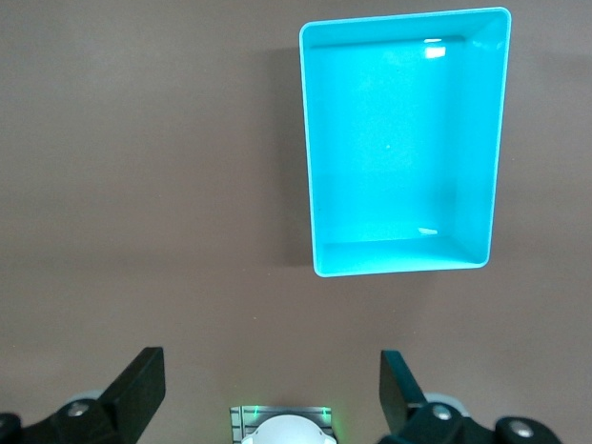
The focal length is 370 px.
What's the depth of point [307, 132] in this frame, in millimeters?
459
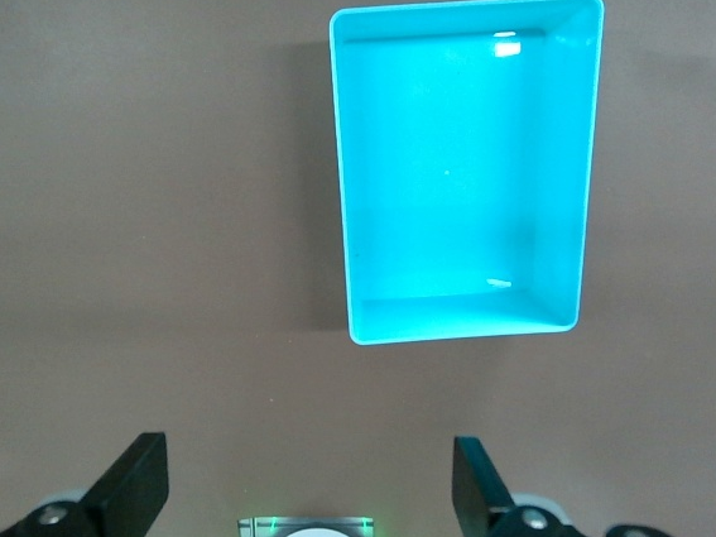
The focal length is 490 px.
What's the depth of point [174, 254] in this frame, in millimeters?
585
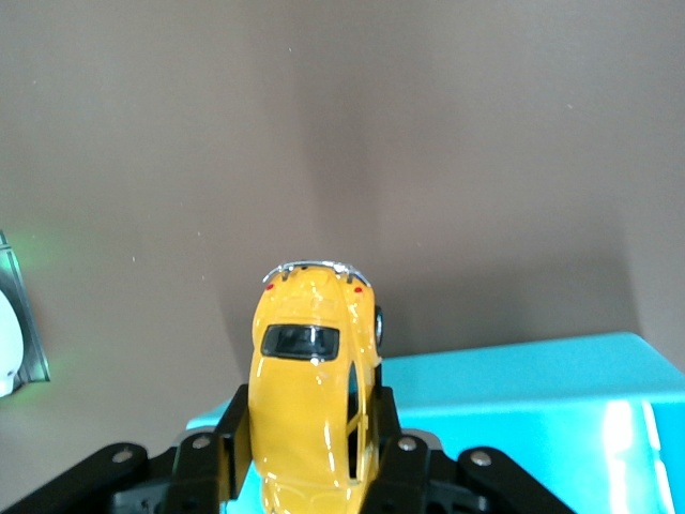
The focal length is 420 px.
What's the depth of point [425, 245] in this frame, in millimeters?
312
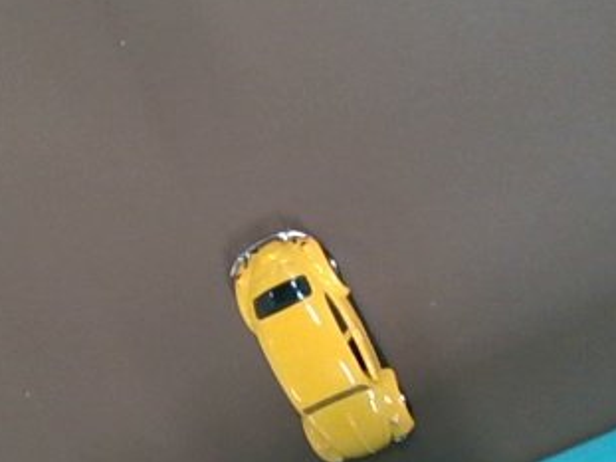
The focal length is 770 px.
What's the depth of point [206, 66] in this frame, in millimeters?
344
